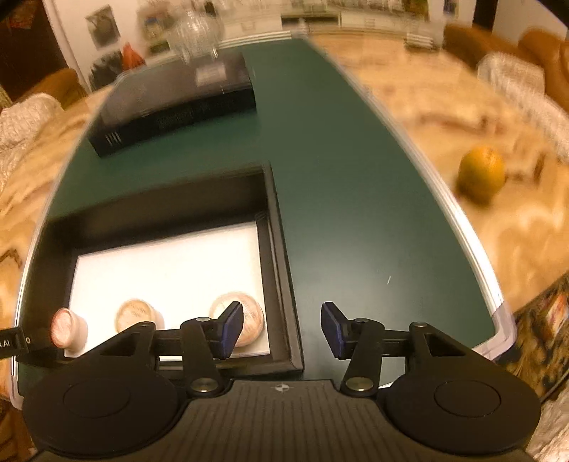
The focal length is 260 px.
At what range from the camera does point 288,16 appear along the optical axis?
1357 mm

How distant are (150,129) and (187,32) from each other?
0.357 metres

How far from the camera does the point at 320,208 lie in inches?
10.29

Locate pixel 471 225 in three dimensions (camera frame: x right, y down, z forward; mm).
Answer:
(219, -23, 250)

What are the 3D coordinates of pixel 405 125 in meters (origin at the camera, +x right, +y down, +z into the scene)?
(0.191, -0.184, 0.348)

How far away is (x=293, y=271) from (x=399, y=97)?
395 mm

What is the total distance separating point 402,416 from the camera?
0.043 meters

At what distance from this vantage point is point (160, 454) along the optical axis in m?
0.033

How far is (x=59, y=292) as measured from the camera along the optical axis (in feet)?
0.710

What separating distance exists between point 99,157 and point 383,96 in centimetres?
50.4

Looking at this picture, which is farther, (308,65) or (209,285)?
(308,65)

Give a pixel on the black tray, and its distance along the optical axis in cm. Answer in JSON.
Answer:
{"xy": [285, 284], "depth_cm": 16.0}

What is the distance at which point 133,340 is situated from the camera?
78 mm

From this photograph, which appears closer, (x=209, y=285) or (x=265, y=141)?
(x=209, y=285)

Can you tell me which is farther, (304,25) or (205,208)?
(304,25)

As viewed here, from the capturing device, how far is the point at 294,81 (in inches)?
16.15

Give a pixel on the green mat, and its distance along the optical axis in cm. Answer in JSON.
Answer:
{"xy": [349, 199], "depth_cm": 26.4}

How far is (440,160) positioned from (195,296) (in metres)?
0.346

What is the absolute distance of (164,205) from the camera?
0.242m
